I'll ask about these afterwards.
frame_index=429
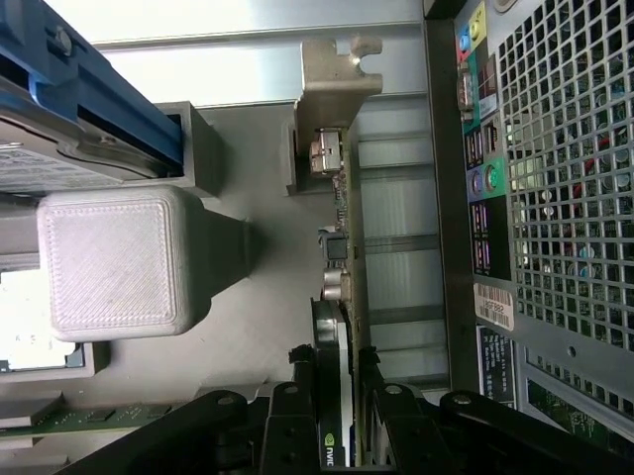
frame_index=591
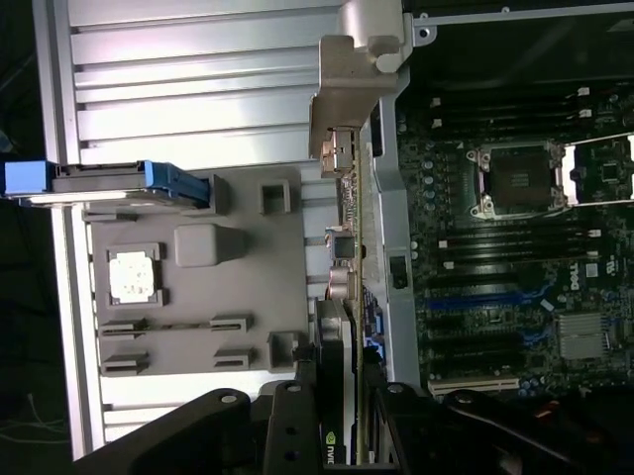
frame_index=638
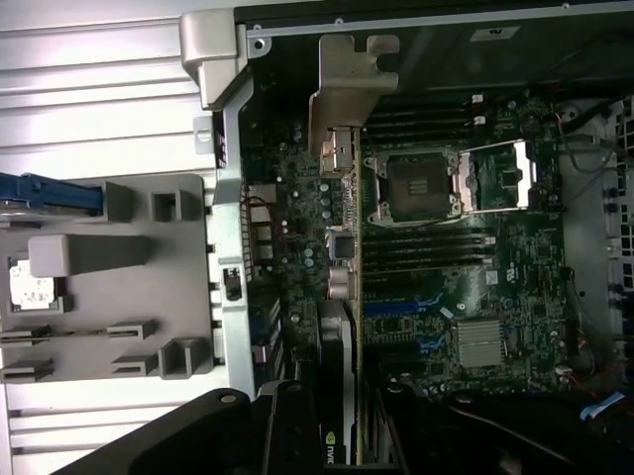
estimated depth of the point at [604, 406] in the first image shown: 13.0 cm.
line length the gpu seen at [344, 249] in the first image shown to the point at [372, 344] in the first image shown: 9.6 cm.
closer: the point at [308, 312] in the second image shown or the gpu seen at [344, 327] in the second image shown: The gpu seen at [344, 327] in the second image shown.
